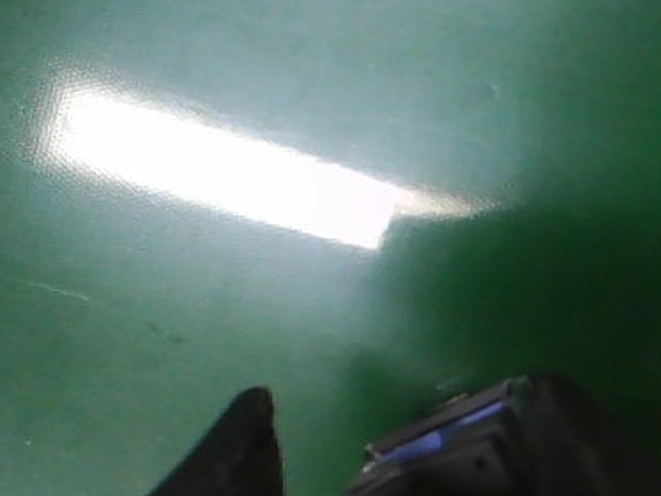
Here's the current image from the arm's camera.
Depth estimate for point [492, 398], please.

Point [492, 398] appears at a camera distance of 5.4 in.

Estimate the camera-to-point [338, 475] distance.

Point [338, 475] has a depth from the camera of 6.8 in.

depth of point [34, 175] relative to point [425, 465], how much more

From the camera, point [34, 175] is more distant than point [425, 465] by 2.6 in.

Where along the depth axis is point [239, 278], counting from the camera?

The z-distance from the camera to point [239, 278] is 7.0 in.

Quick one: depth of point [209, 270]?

Relative to the camera, point [209, 270] sits at a depth of 7.0 in.

